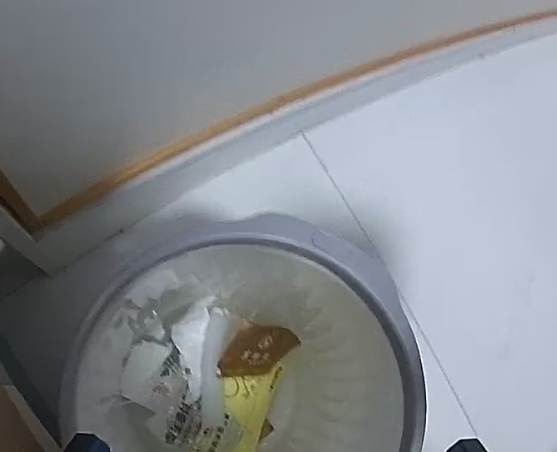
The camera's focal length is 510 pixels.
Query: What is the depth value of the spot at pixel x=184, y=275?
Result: The camera is 30.7 cm from the spot at pixel x=184, y=275.
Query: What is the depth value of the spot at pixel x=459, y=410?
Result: The camera is 52.6 cm from the spot at pixel x=459, y=410.
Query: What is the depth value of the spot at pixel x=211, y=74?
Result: The camera is 30.9 cm from the spot at pixel x=211, y=74.
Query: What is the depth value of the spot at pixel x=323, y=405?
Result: The camera is 38.4 cm from the spot at pixel x=323, y=405.
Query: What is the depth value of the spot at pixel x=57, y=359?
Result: The camera is 44.2 cm from the spot at pixel x=57, y=359.
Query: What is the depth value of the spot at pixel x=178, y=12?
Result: The camera is 22.5 cm from the spot at pixel x=178, y=12.
